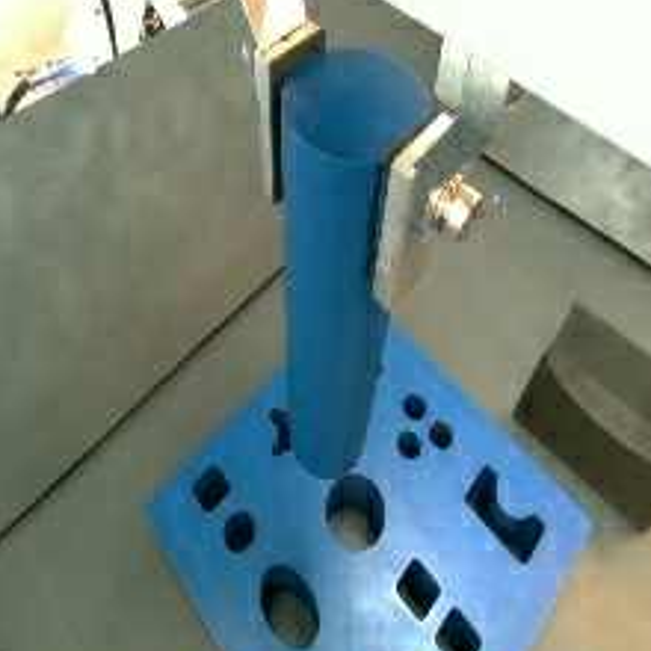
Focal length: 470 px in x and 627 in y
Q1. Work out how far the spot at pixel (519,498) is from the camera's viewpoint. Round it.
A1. Depth: 34 cm.

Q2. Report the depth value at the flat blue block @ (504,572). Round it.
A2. 31 cm or so.

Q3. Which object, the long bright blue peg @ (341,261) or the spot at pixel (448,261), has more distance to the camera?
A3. The spot at pixel (448,261), I'd say.

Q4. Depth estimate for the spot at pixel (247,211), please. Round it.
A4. About 47 cm.

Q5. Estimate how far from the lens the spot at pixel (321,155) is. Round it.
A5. The depth is 11 cm.

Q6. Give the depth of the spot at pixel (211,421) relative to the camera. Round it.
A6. Depth: 42 cm.

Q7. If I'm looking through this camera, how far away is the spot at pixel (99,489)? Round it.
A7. It's 38 cm away.

